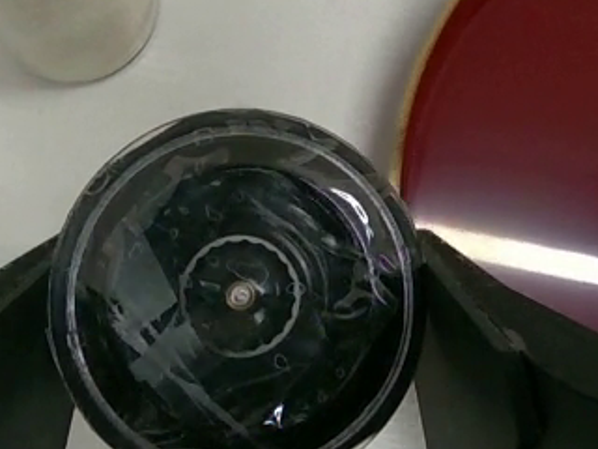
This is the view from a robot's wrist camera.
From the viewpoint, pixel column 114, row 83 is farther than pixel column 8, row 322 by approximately 0.182 meters.
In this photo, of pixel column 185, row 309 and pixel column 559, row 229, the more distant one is pixel column 559, row 229.
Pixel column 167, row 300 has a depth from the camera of 0.119 meters.
